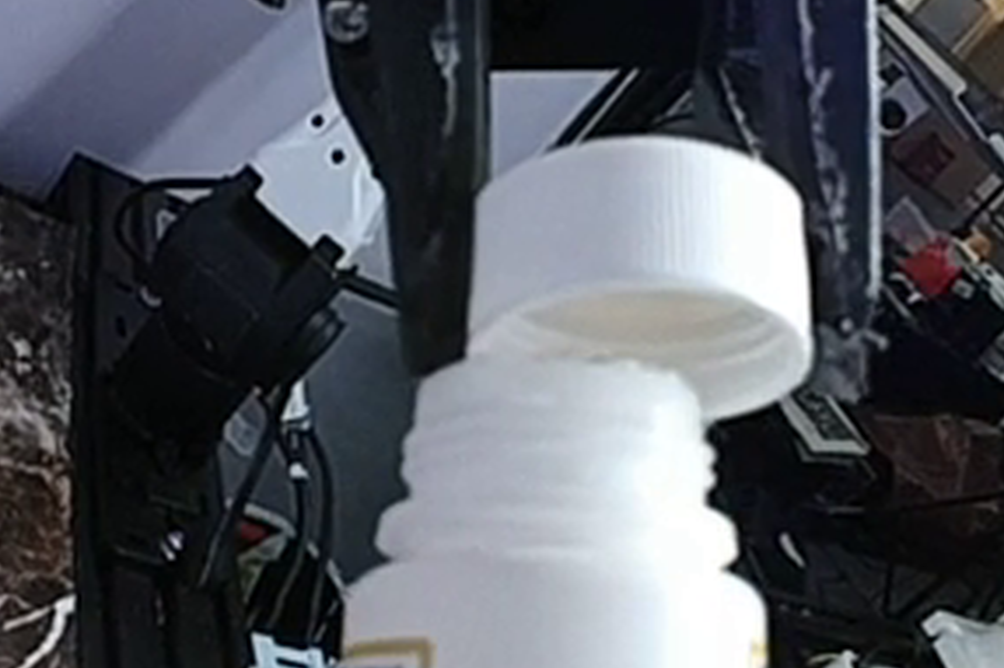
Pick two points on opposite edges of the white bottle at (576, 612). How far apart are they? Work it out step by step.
Real span ~ 3.1 cm
Endpoints: (351, 596), (762, 626)
Span in the image = sqrt((762 - 351)**2 + (626 - 596)**2) = 412 px
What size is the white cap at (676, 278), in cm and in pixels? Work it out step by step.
Real span ~ 2.6 cm
Endpoints: (477, 278), (809, 278)
Span in the image = 809 - 477 = 332 px
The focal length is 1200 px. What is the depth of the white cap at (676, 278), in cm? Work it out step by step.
Distance from the camera = focal length * real span / span in the image = 1200 * 2.6 / 332 = 9.4 cm
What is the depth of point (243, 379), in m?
0.537
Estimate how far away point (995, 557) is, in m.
3.368
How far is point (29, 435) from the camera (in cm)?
52.5
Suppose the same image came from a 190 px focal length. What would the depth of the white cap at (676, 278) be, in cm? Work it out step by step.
Distance from the camera = focal length * real span / span in the image = 190 * 2.6 / 332 = 1.5 cm
